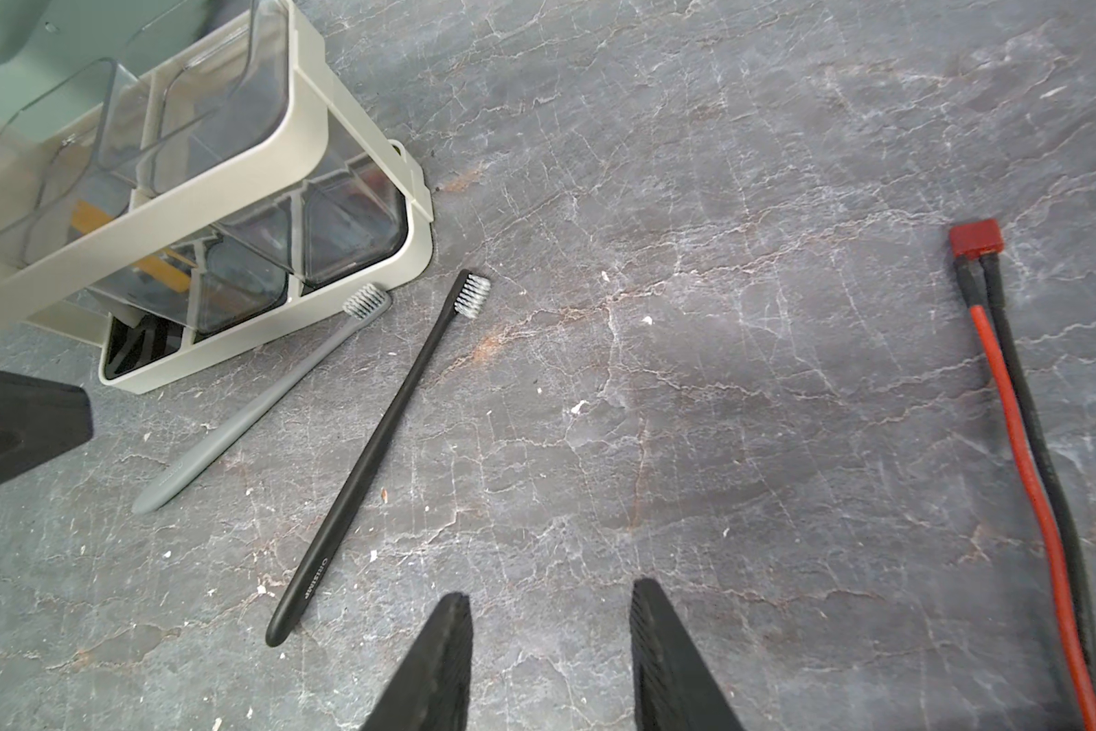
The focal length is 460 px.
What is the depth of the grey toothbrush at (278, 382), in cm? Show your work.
Actual size ~ 18.3 cm
Edge pixels: (133, 510), (383, 290)
Size in pixels = sqrt((383 - 133)**2 + (510 - 290)**2) = 333 px
Distance from the camera = focal length * actual size / size in pixels = 460 * 18.3 / 333 = 25.3 cm
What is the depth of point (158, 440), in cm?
28.1
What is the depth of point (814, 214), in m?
0.198
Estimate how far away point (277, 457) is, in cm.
24.8
